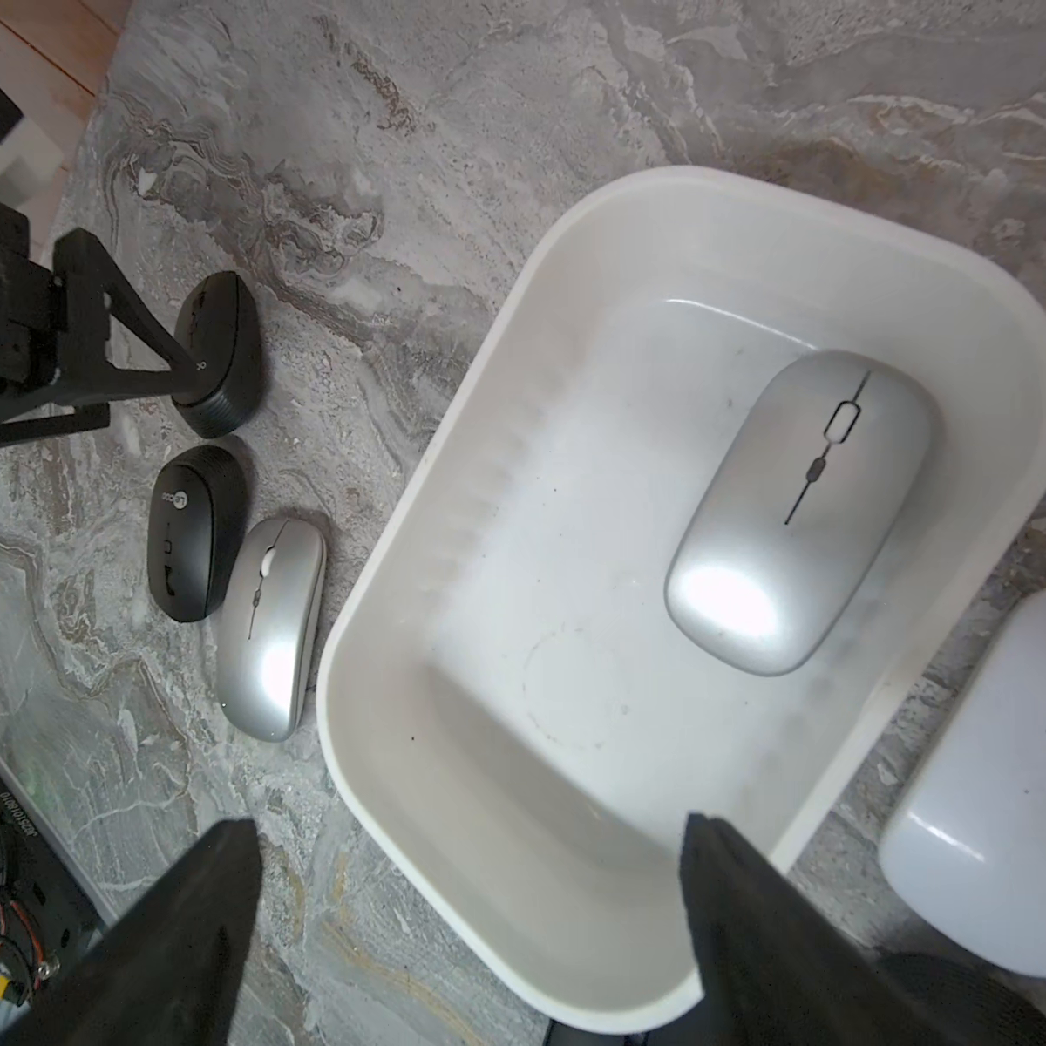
- Judging sizes from this photo as if everything were the same distance away, would you underestimate or overestimate the size of the black mouse at x=197, y=506 relative to the silver mouse at x=813, y=481?
- underestimate
- If this photo were cut into a left photo and a right photo, which one, right or left, would the black mouse at x=197, y=506 mostly fit into?
- left
- If you rotated the image a full 360 degrees, which side of the black mouse at x=197, y=506 would the silver mouse at x=813, y=481 be on, left or right?
- right
- Is the silver mouse at x=813, y=481 less likely than the white rounded plastic storage box at x=534, y=728 to fit entirely within the robot hand?
- no
- If this were one lens of a stereo pair, which would show the smaller disparity between left and right images: the black mouse at x=197, y=506 or the silver mouse at x=813, y=481?
- the black mouse
